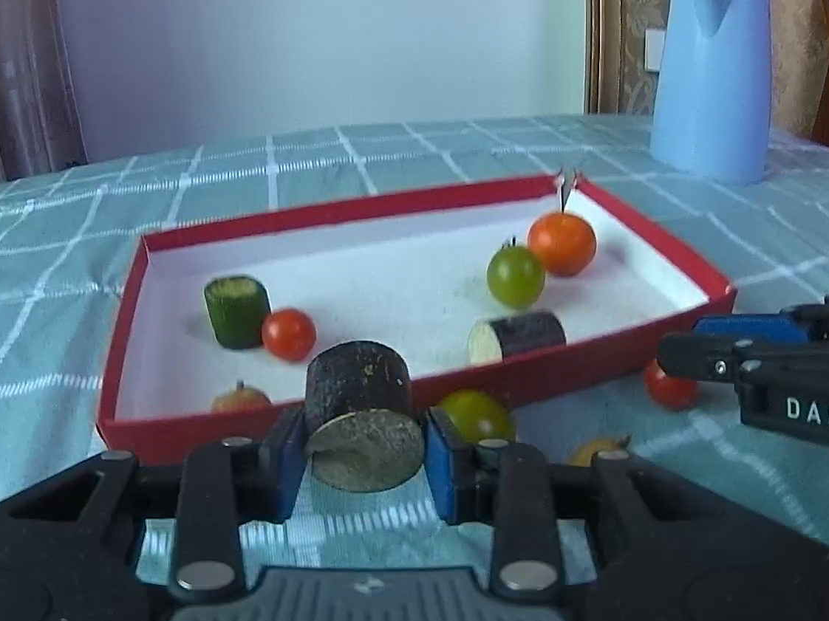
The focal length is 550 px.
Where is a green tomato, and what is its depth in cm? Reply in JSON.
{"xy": [516, 272], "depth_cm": 29.3}
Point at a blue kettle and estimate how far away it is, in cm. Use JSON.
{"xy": [709, 128], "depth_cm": 49.9}
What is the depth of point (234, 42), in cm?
113.3
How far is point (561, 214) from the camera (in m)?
0.332
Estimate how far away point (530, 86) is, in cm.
112.6
